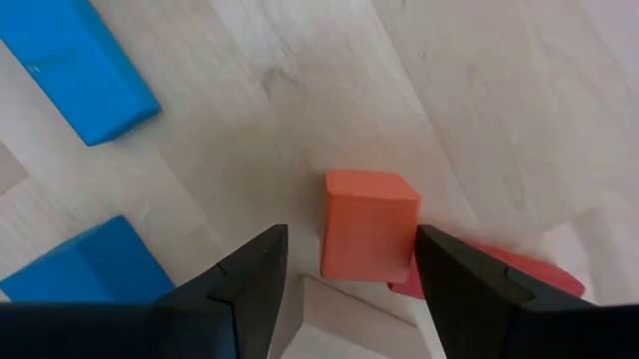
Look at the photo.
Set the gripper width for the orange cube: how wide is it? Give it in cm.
3 cm.
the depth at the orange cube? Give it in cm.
10 cm.
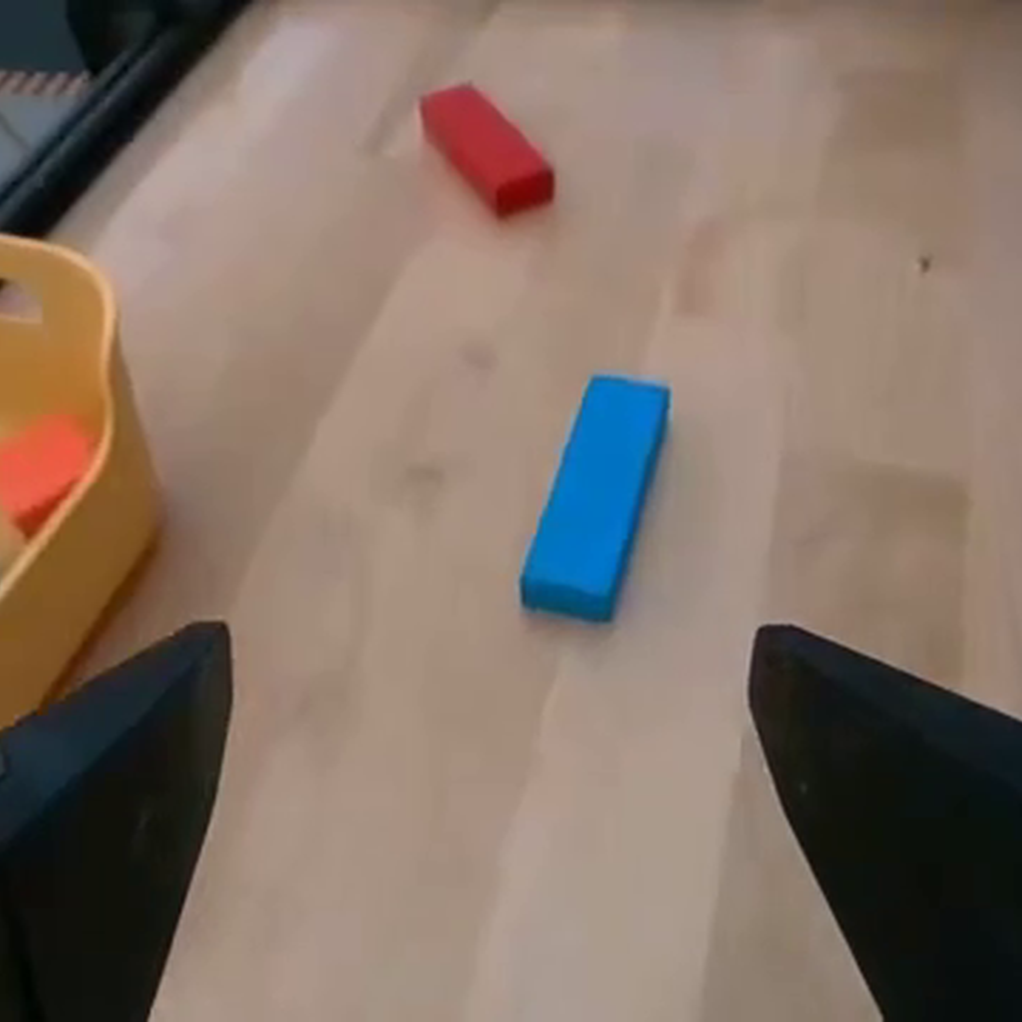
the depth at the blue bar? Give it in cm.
25 cm.
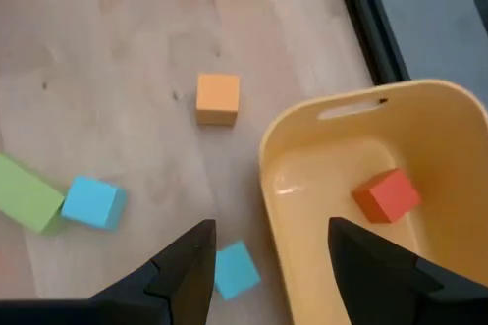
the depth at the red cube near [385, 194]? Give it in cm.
23 cm.
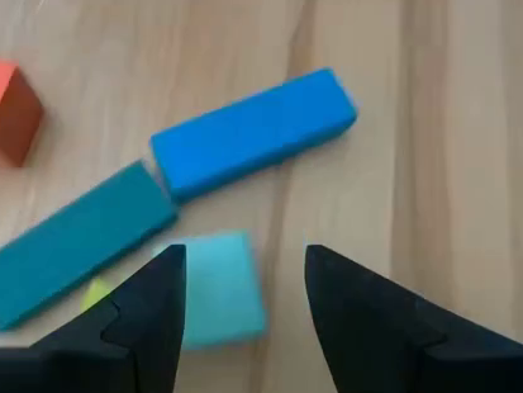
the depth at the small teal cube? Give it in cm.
12 cm.
